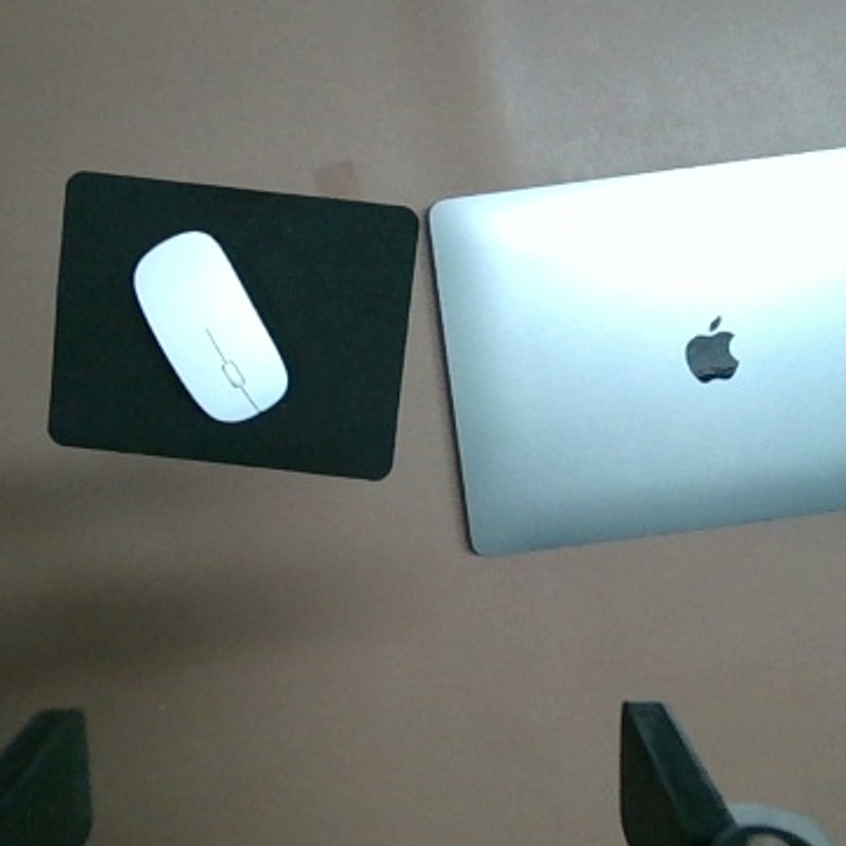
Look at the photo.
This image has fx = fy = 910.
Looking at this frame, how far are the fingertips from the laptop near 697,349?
0.409m from the fingertips.
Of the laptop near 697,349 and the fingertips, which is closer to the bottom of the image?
The fingertips are closer to the bottom edge than the laptop near 697,349.
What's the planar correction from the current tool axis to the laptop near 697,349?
Go 0.173m right and 0.050m up.
